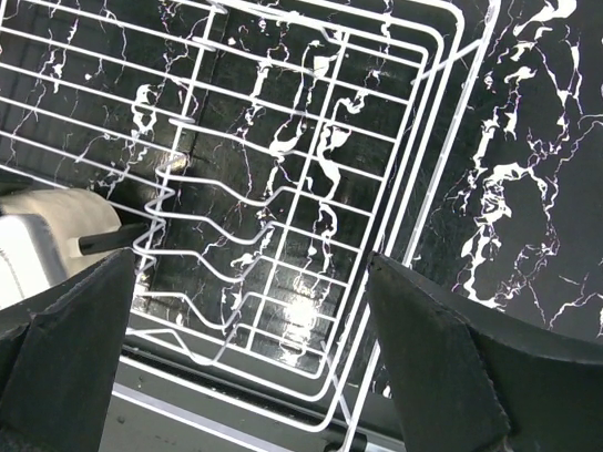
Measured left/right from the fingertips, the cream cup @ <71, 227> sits 125 mm to the left.
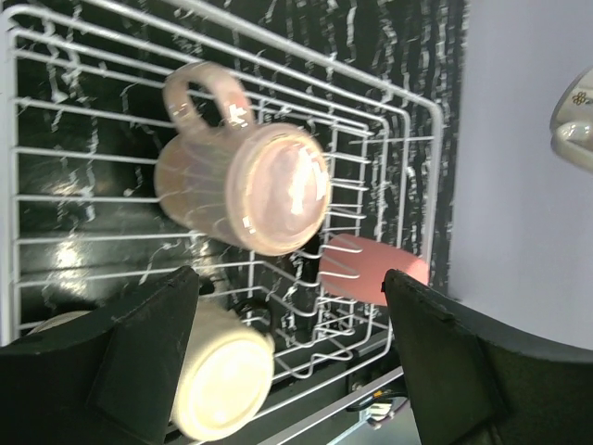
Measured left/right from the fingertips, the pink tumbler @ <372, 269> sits 80 mm to the right.
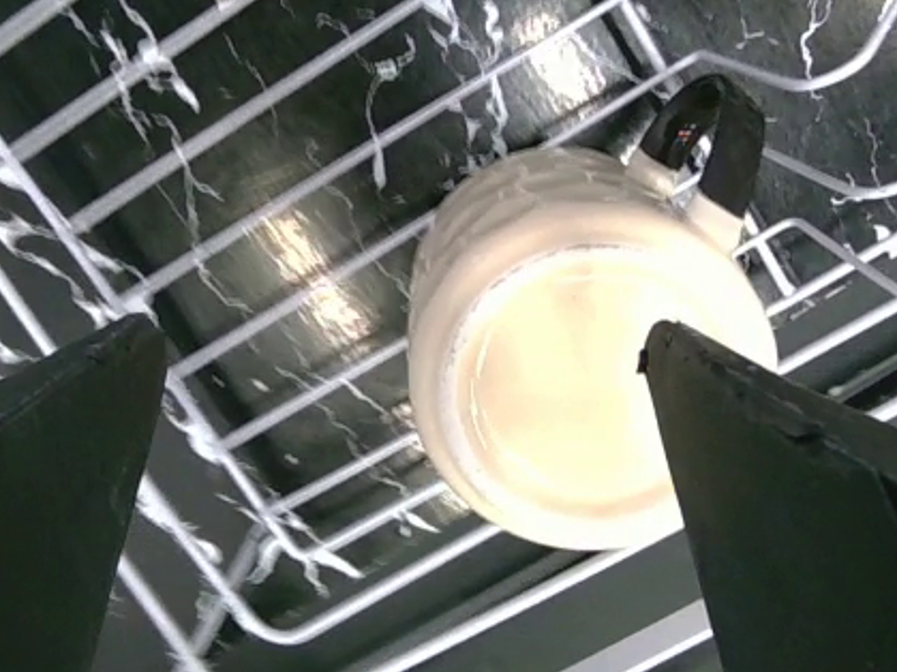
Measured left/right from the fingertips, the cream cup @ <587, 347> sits 38 mm to the right.
